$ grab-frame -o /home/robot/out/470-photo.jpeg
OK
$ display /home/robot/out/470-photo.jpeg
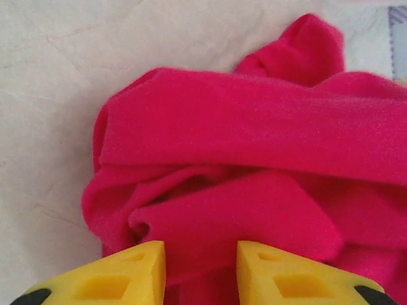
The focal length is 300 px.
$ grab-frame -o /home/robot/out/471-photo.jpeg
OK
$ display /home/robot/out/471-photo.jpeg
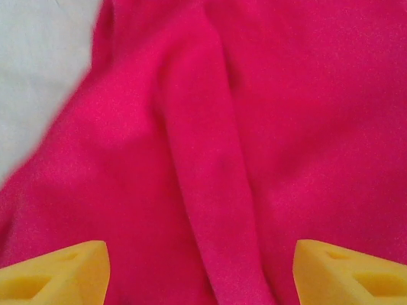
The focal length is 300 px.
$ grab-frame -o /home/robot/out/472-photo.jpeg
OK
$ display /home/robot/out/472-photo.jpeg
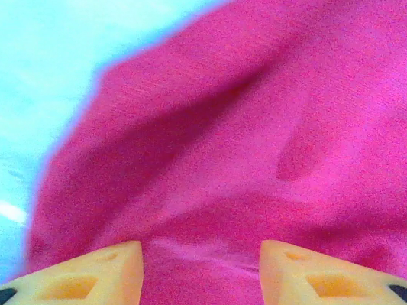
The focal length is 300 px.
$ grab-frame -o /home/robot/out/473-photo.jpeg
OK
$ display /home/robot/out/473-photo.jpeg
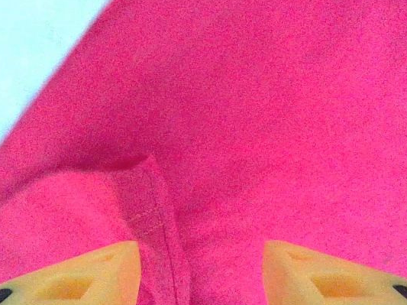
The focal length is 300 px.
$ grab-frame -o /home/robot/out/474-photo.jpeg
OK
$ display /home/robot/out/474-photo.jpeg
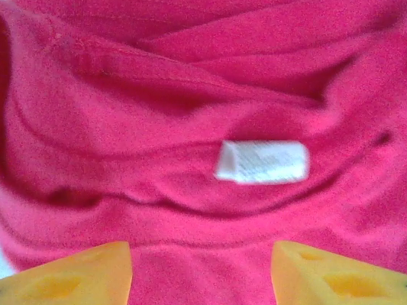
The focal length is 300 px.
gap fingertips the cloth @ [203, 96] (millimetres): 53
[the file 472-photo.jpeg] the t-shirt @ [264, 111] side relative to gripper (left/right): right
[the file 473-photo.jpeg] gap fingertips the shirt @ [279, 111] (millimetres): 62
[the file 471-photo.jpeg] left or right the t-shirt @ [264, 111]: right
